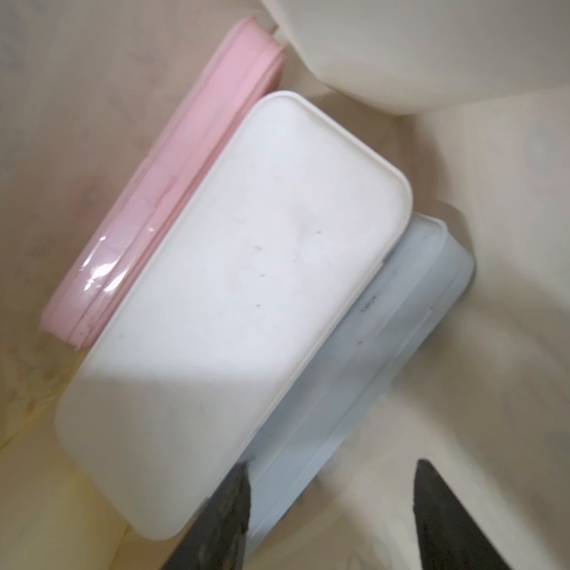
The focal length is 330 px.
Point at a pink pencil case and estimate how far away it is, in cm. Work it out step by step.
Position in the image: (240, 73)
Edges: (63, 339), (269, 34)
Apparent size = sqrt((269 - 63)^2 + (339 - 34)^2) = 368 px
Actual size ≈ 17.5 cm
Depth = focal length * actual size / apparent size = 330 * 17.5 / 368 = 15.7 cm
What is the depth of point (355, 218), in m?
0.13
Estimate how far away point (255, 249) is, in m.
0.14
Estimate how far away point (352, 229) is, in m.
0.13
